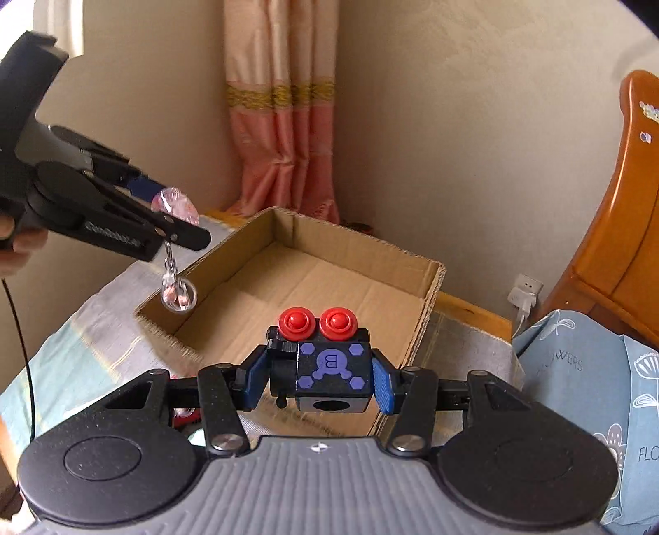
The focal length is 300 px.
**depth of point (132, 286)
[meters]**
0.38 meters

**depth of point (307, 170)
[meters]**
0.74 meters

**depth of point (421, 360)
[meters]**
0.33 meters

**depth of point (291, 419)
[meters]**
0.21 meters

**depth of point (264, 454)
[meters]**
0.05 meters

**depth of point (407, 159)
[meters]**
0.80 meters

